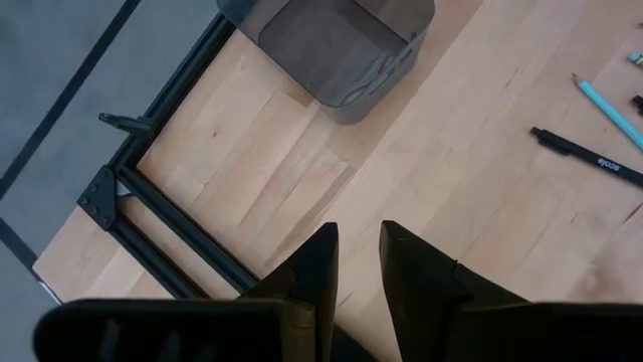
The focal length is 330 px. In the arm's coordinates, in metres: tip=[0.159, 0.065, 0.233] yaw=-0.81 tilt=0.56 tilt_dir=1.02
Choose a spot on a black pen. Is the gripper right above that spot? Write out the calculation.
Black pen: at (553, 141)
Where the gripper would land: (371, 245)
Error right in the image ≈ 0.182 m
Error up in the image ≈ 0.100 m
Image right, in the arm's axes = (cos(yaw), sin(yaw)) = (cos(-0.81), sin(-0.81)) = (0.689, -0.724)
Image up, in the arm's axes = (-sin(yaw), cos(yaw)) = (0.724, 0.689)
Move = error right * image right + error up * image up = 0.182 * (0.689, -0.724) + 0.100 * (0.724, 0.689) = (0.198, -0.063) m
New position = tip + move = (0.159, 0.065) + (0.198, -0.063) = (0.357, 0.002) m
Distance to move = sqrt(0.198^2 + (-0.063)^2) = 0.208 m
Lined up (within 0.02 m)? 0.208 >= 0.02, so no
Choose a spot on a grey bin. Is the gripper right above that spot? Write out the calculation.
Grey bin: at (343, 43)
Where the gripper would land: (371, 245)
Error right in the image ≈ -0.026 m
Error up in the image ≈ 0.235 m
Image right, in the arm's axes = (cos(yaw), sin(yaw)) = (cos(-0.81), sin(-0.81)) = (0.689, -0.724)
Image up, in the arm's axes = (-sin(yaw), cos(yaw)) = (0.724, 0.689)
Move = error right * image right + error up * image up = -0.026 * (0.689, -0.724) + 0.235 * (0.724, 0.689) = (0.152, 0.181) m
New position = tip + move = (0.159, 0.065) + (0.152, 0.181) = (0.311, 0.246) m
Distance to move = sqrt(0.152^2 + 0.181^2) = 0.236 m
Lined up (within 0.02 m)? 0.236 >= 0.02, so no
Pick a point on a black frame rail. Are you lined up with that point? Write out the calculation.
Black frame rail: at (119, 181)
Where the gripper would land: (371, 245)
Error right in the image ≈ -0.305 m
Error up in the image ≈ 0.077 m
Image right, in the arm's axes = (cos(yaw), sin(yaw)) = (cos(-0.81), sin(-0.81)) = (0.689, -0.724)
Image up, in the arm's axes = (-sin(yaw), cos(yaw)) = (0.724, 0.689)
Move = error right * image right + error up * image up = -0.305 * (0.689, -0.724) + 0.077 * (0.724, 0.689) = (-0.154, 0.274) m
New position = tip + move = (0.159, 0.065) + (-0.154, 0.274) = (0.005, 0.339) m
Distance to move = sqrt((-0.154)^2 + 0.274^2) = 0.314 m
Lined up (within 0.02 m)? 0.314 >= 0.02, so no
